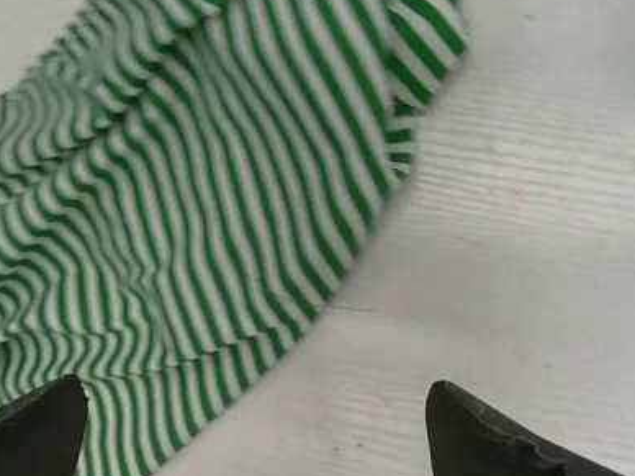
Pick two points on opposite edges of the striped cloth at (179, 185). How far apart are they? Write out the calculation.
Physical size ≈ 17.7 cm
Opposite edges: (54, 46), (308, 328)
Size in pixels = sqrt((308 - 54)^2 + (328 - 46)^2) = 380 px
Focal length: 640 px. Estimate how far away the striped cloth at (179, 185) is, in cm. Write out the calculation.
Distance = focal length * physical size / size in pixels = 640 * 17.7 / 380 = 29.8 cm
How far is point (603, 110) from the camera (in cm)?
23.6
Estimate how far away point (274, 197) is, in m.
0.272
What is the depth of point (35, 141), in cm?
28.7
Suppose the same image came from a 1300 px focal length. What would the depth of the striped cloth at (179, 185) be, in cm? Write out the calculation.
Distance = focal length * physical size / size in pixels = 1300 * 17.7 / 380 = 60.6 cm
